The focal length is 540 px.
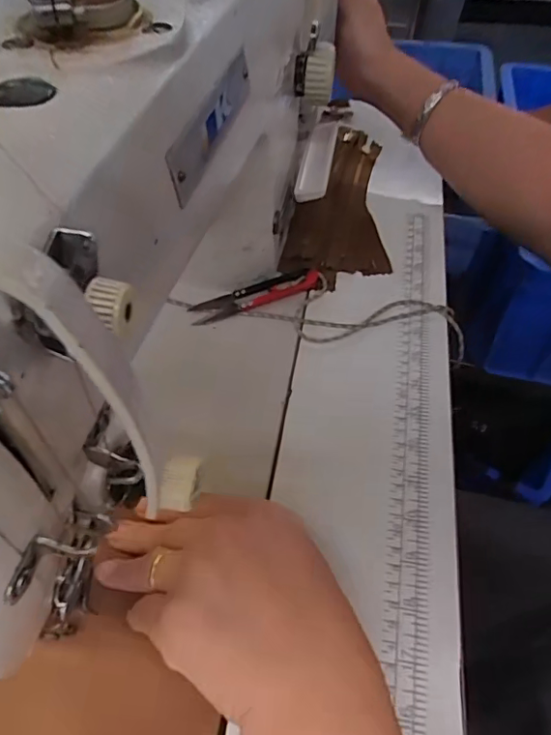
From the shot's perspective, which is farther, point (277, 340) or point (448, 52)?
point (448, 52)

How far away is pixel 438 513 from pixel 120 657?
0.625ft

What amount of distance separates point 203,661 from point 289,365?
8.50 inches

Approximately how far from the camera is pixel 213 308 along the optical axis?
0.423 m

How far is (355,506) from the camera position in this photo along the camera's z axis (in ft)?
1.064

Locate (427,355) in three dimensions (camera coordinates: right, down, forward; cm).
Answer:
(11.2, -0.9, 39.7)

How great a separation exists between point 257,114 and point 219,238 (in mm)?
98

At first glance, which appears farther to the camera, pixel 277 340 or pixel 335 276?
pixel 335 276

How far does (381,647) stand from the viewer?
0.905ft

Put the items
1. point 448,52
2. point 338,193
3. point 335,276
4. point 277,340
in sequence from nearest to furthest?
point 277,340 < point 335,276 < point 338,193 < point 448,52

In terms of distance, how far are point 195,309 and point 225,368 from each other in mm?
60

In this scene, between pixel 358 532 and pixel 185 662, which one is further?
pixel 358 532

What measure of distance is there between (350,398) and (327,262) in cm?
13.4

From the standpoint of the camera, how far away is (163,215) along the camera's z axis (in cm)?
20.2

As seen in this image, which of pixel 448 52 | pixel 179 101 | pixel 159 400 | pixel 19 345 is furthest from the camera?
pixel 448 52

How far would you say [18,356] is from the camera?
135 mm

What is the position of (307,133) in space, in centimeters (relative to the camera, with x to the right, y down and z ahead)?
(2.9, -20.8, 48.2)

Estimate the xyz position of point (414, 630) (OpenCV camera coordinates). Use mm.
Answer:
(72, 137, 281)

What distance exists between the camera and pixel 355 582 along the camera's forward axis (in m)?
0.295

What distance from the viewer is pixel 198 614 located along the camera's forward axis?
21.8 cm

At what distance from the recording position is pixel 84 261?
5.66 inches

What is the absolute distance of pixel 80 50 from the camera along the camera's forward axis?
0.633ft

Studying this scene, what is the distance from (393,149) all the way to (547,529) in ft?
1.420
